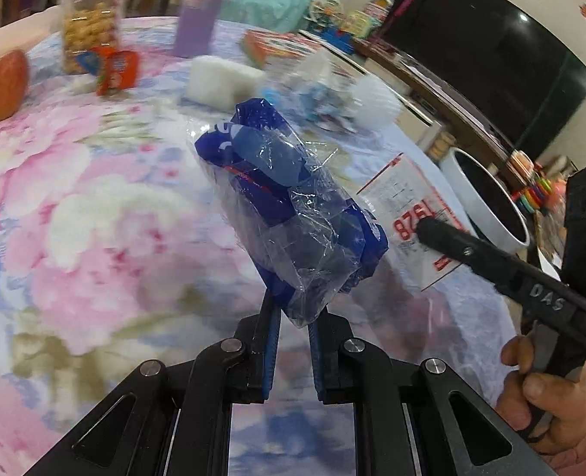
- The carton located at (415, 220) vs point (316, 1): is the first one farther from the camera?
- No.
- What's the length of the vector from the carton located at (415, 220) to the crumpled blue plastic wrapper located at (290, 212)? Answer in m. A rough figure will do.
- 0.09 m.
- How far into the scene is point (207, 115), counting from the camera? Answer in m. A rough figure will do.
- 0.23 m.
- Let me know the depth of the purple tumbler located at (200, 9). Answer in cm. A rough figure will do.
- 24 cm.
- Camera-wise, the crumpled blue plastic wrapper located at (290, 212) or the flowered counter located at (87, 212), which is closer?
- The crumpled blue plastic wrapper.
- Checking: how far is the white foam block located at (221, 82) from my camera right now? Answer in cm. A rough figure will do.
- 22 cm.
